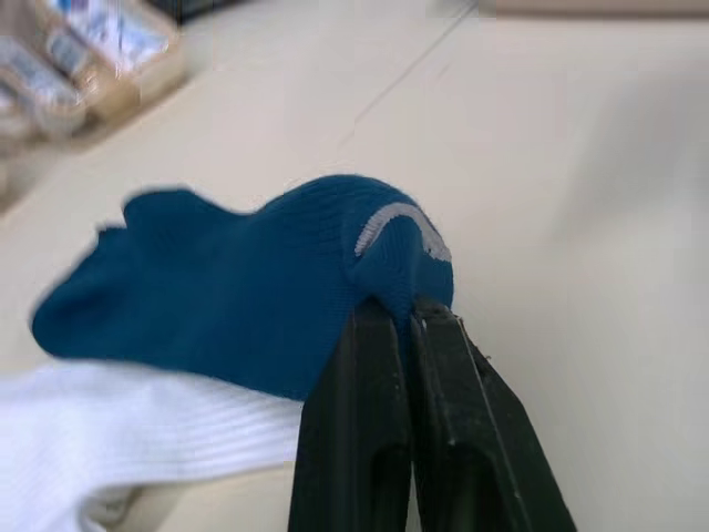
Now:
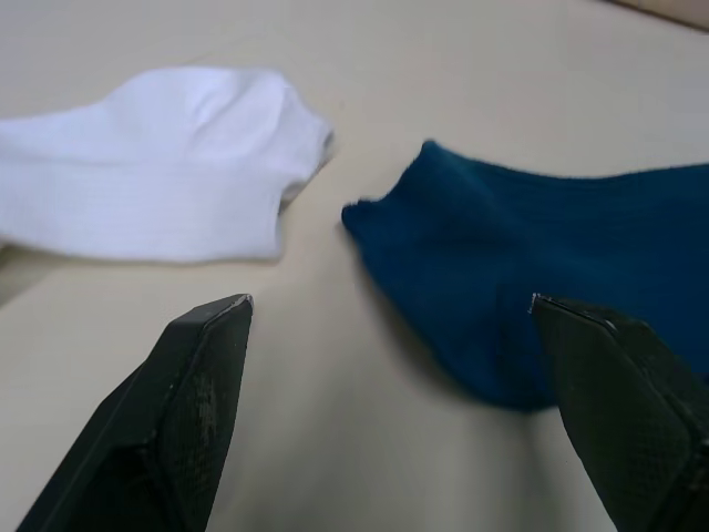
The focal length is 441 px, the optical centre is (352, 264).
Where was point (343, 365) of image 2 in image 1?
out of view
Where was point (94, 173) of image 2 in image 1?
[196, 381]
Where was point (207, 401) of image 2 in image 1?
on the gripper
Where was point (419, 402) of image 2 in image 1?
out of view
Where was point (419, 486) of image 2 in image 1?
out of view
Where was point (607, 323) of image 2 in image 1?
on the gripper
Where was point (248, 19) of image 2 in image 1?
[298, 154]
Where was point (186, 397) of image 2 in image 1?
on the gripper
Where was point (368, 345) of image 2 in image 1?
out of view
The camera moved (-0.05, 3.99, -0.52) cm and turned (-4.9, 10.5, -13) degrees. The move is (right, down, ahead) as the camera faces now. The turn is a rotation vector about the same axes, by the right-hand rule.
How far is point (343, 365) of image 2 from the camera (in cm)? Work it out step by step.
In image 1: out of view, so can't triangulate
Depth by eye ≈ 11.2 cm
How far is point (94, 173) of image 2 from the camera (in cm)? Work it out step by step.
In image 1: (196, 381)
Lens distortion: small
Without the rotation = (196, 381) rotated by (4.9, -10.5, 13) degrees = (81, 300)
Shift in y = 300 - 173 = 127 px
Pixels from centre = 300 - 264 = 36 px
Depth = (focal length * move down - pixels from centre * move ahead) / shift = (441 * 3.99 - 36 * (-0.52)) / 127 = (1759.59 - (-18.72)) / 127 = 1778.31 / 127 = 14.0 cm
